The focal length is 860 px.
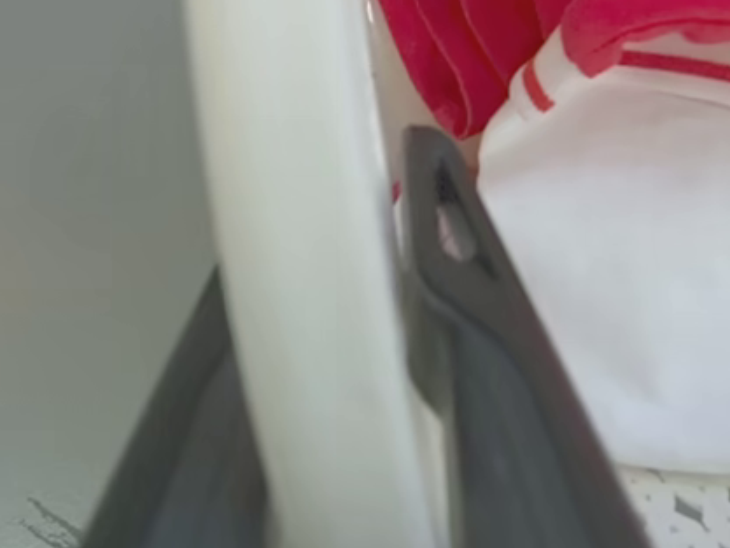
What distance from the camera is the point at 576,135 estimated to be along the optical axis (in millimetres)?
158

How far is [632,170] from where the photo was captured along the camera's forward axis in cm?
15.7

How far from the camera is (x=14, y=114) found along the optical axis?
0.770 feet

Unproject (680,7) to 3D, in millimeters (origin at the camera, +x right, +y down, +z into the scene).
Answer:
(52, -44, 137)

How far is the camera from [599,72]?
151 mm

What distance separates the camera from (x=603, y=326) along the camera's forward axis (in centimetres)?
16.4

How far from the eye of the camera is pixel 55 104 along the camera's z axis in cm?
23.7

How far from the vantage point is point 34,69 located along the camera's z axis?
23.4 cm

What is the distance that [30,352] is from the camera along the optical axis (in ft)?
0.815

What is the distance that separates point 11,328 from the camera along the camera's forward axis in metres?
0.246
